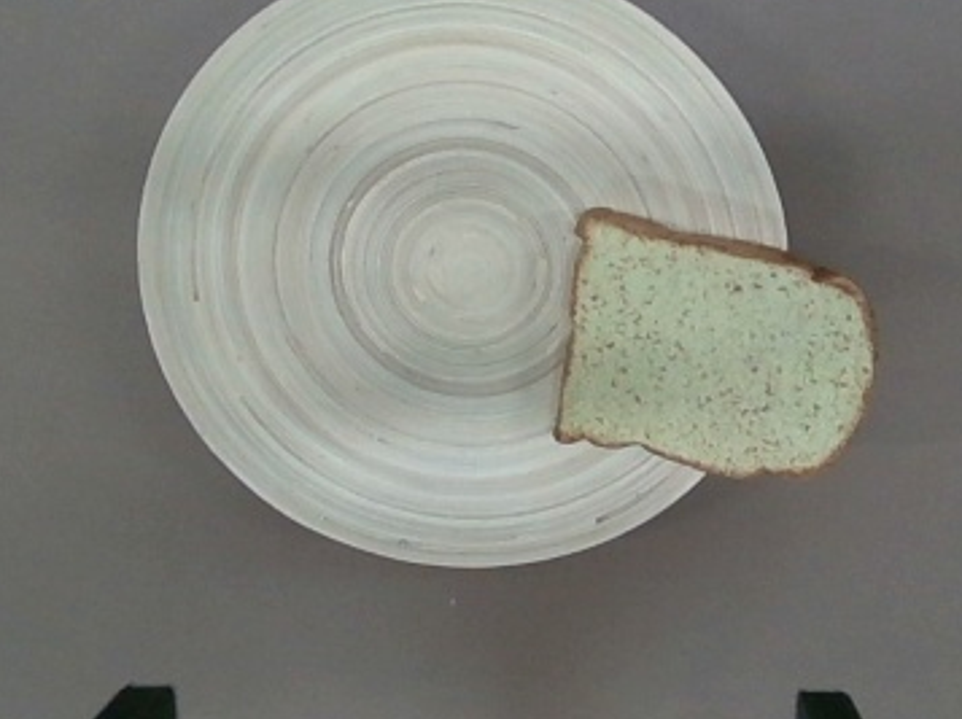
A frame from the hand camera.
the plate at x=378, y=162 observed depth ... 49.3 cm
the bread at x=720, y=356 width estimate ... 13.9 cm
3D dist the bread at x=720, y=356 to the plate at x=378, y=162 ... 18.4 cm
